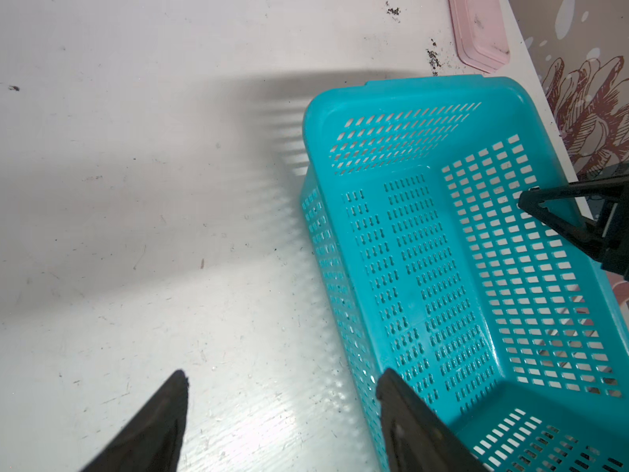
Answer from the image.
### How much farther forward along the approach axis is the teal basket seen at 471,302 than the fingertips? Answer in millimeters. Return JSON.
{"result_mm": 191}

### does the gripper need to shift right to line up with the teal basket seen at 471,302
Return JSON.
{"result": true}

